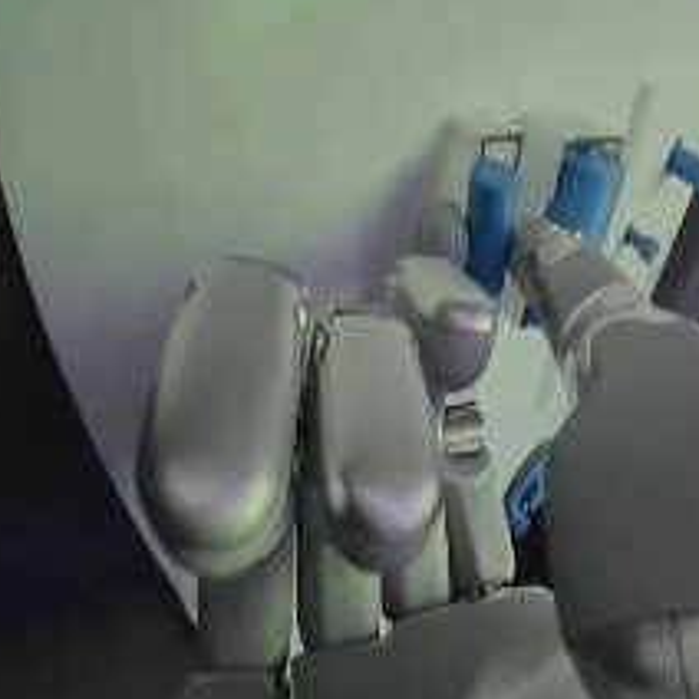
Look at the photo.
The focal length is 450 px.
Q1. Check whether the distance from the camera to the spot at [486, 28] exceeds 7.7 centimeters.
A) Yes
B) No
A1. A

Q2. What distance is the spot at [459, 67] from the camera at?
A) 11 centimeters
B) 24 centimeters
A2. A

Q3. So is the spot at [476, 140] further from the camera than 7 centimeters, would you say?
A) Yes
B) No
A3. A

Q4. Looking at this photo, what's the depth of the spot at [361, 8]?
A) 14 centimeters
B) 9 centimeters
A4. B

Q5. Identify whichever of the spot at [126, 509] and the spot at [173, 136] lies farther from the camera.
A) the spot at [126, 509]
B) the spot at [173, 136]
A5. A

Q6. The spot at [496, 209]: more than 6 centimeters from the lens or not?
A) Yes
B) No
A6. A

